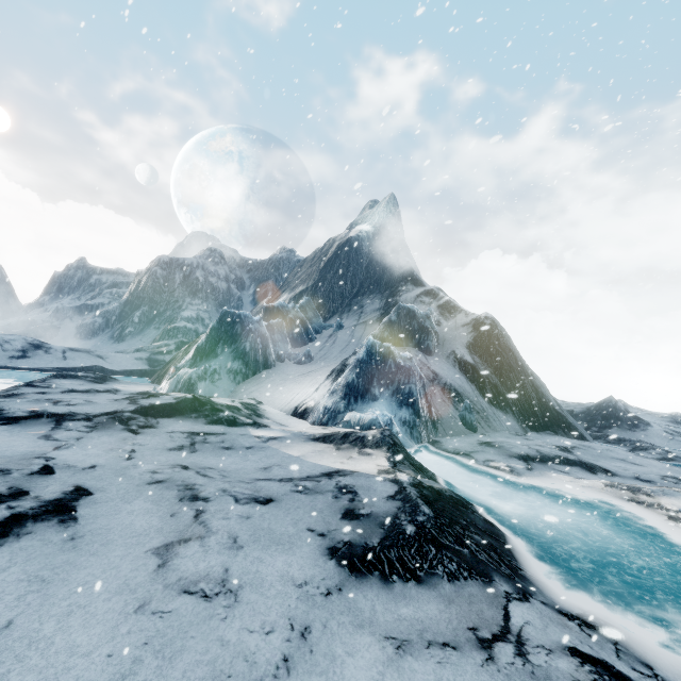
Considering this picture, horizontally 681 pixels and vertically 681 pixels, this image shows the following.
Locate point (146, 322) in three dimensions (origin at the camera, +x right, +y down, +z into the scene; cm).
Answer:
(-3634, -329, 6372)

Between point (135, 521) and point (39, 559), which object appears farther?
point (135, 521)

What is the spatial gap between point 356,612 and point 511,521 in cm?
734

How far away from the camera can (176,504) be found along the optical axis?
25.0 feet

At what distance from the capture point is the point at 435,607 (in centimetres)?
553

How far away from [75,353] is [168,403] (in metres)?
33.8

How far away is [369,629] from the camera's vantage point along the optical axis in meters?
4.83

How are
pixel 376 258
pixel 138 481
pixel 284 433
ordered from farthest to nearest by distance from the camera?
pixel 376 258, pixel 284 433, pixel 138 481

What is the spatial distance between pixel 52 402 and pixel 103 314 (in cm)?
6205

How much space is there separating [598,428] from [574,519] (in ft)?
103

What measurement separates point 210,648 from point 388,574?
314 centimetres

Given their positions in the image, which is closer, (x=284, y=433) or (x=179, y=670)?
(x=179, y=670)

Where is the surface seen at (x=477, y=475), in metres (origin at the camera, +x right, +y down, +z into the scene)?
(6.00, 5.91, 14.95)

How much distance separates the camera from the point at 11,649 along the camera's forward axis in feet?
12.3

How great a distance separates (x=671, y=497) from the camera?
1299 centimetres

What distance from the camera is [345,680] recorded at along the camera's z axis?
155 inches

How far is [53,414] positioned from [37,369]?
983 inches

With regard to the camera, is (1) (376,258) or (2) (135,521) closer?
(2) (135,521)

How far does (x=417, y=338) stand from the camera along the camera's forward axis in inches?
1212

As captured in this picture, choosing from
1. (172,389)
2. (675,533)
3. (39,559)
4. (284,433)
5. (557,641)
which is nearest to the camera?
(557,641)

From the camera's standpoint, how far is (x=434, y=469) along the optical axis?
15234mm

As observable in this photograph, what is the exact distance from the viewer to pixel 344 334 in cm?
3759

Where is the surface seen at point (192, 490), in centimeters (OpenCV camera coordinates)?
(-364, 367, 836)
